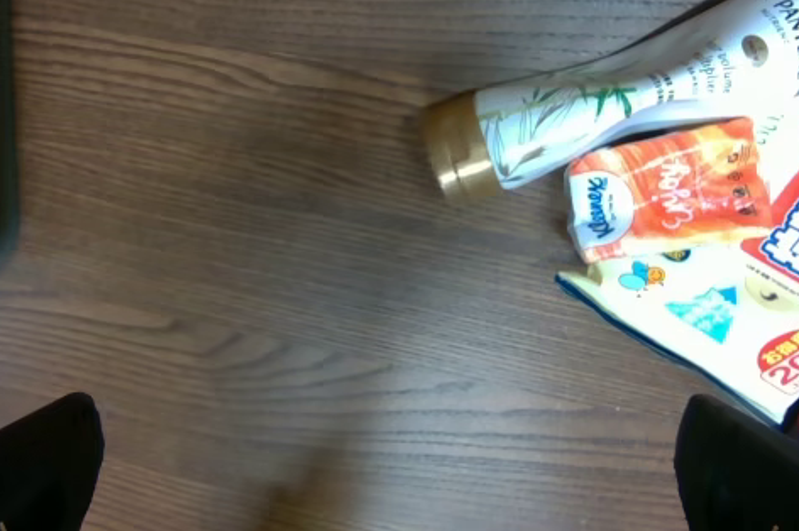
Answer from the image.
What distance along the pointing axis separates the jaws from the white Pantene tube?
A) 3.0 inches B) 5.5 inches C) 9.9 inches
B
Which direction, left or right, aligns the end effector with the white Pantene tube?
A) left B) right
B
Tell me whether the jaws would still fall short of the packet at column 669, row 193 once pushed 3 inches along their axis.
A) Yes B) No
A
